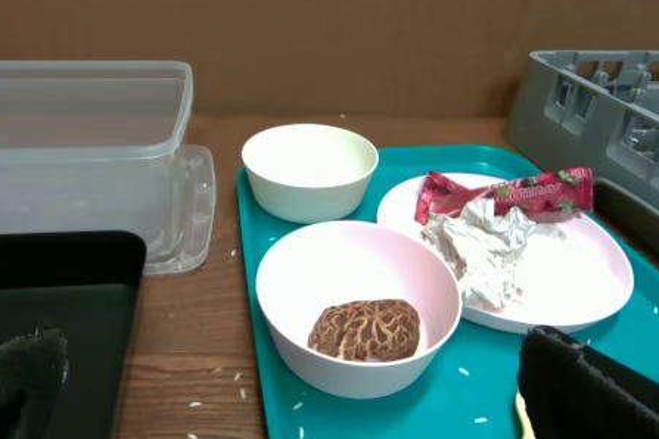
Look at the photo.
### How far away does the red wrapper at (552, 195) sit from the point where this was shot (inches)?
13.9 in

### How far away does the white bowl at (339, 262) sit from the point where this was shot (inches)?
12.6 in

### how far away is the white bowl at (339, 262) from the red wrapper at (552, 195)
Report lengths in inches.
6.7 in

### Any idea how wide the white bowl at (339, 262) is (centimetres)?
11.3 cm

